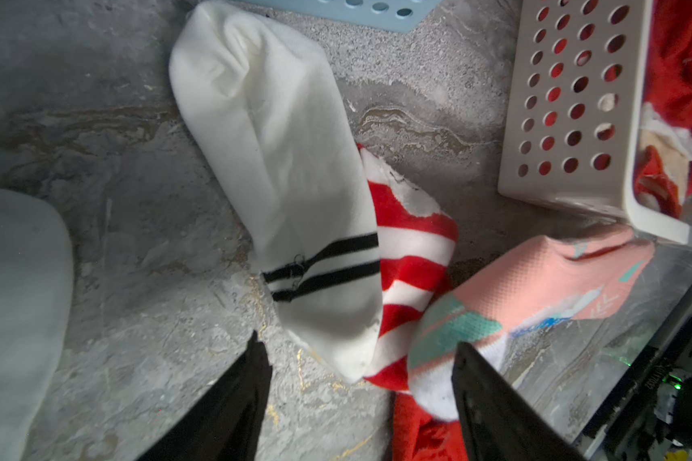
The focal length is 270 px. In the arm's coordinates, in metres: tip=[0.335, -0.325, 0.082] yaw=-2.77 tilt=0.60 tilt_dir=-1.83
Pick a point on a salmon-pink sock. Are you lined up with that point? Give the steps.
Salmon-pink sock: at (547, 278)
Spot straight below the gripper: (346, 336)
Offset right in the picture ≈ 0.074 m
Offset up in the picture ≈ 0.023 m
Picture right, in the arm's axes = (cos(yaw), sin(yaw)) = (cos(-2.77), sin(-2.77)) = (-0.932, -0.363)
Picture up, in the arm's axes = (-sin(yaw), cos(yaw)) = (0.363, -0.932)
Move = offset right · picture right + offset up · picture up = 0.074 · (-0.932, -0.363) + 0.023 · (0.363, -0.932) = (-0.061, -0.048) m
New position = tip + move = (0.335, -0.325) + (-0.061, -0.048) = (0.274, -0.373) m
Distance to move = √((-0.061)² + (-0.048)²) = 0.078 m
Lined up (within 0.02 m)? 0.078 ≥ 0.02, so no
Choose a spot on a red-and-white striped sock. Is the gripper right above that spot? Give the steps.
Red-and-white striped sock: at (414, 245)
Spot straight below the gripper: (346, 336)
Offset right in the picture ≈ 0.038 m
Offset up in the picture ≈ 0.032 m
Picture right, in the arm's axes = (cos(yaw), sin(yaw)) = (cos(-2.77), sin(-2.77)) = (-0.932, -0.363)
Picture up, in the arm's axes = (-sin(yaw), cos(yaw)) = (0.363, -0.932)
Move = offset right · picture right + offset up · picture up = 0.038 · (-0.932, -0.363) + 0.032 · (0.363, -0.932) = (-0.024, -0.044) m
New position = tip + move = (0.335, -0.325) + (-0.024, -0.044) = (0.311, -0.369) m
Distance to move = √((-0.024)² + (-0.044)²) = 0.050 m
Lined up (within 0.02 m)? 0.050 ≥ 0.02, so no
